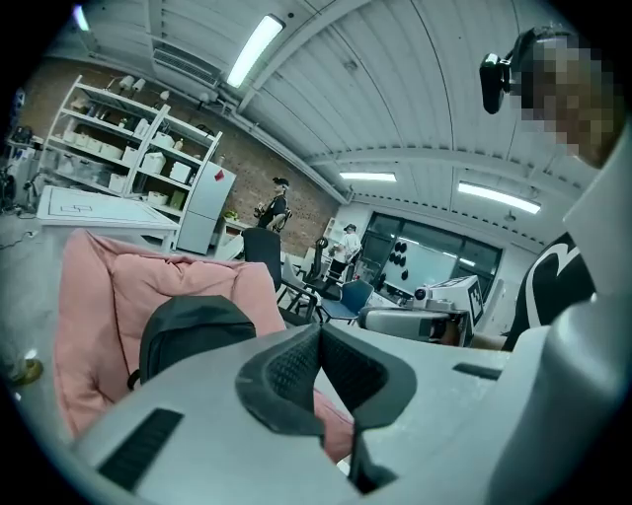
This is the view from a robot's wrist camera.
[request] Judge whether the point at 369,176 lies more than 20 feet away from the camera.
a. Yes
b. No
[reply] b
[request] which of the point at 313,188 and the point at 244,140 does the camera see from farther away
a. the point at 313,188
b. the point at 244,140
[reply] a
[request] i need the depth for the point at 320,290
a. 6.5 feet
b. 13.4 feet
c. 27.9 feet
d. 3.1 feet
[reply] a
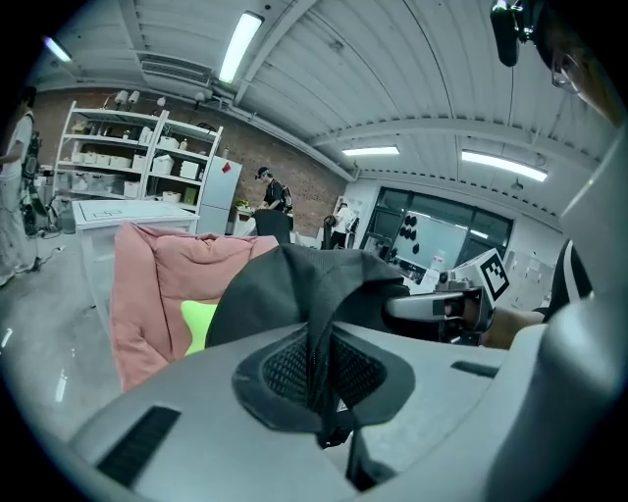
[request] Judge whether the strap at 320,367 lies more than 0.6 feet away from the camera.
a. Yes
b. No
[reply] b
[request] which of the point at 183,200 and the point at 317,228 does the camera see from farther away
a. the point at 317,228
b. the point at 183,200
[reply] a
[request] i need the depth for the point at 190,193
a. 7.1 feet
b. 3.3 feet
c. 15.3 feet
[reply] a
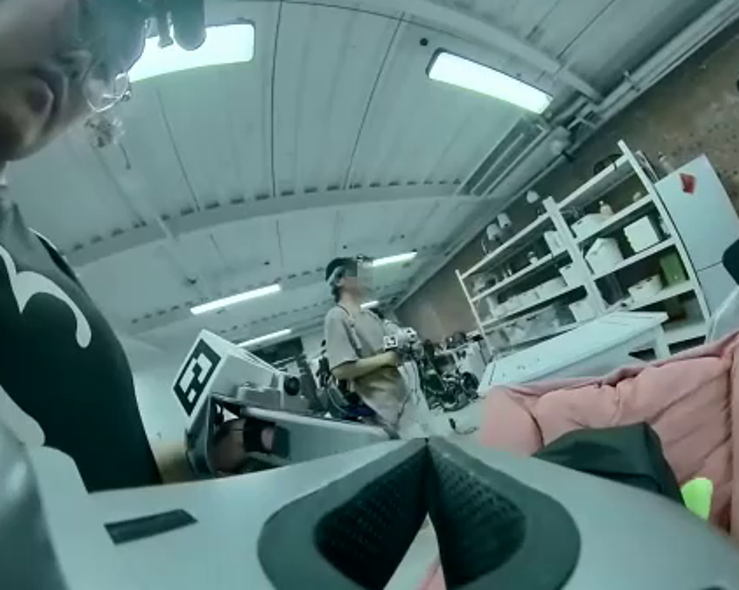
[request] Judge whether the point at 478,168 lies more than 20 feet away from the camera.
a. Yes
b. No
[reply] b
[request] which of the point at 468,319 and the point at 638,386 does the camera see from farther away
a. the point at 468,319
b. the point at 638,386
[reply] a
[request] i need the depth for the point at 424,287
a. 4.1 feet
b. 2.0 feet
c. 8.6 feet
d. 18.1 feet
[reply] d
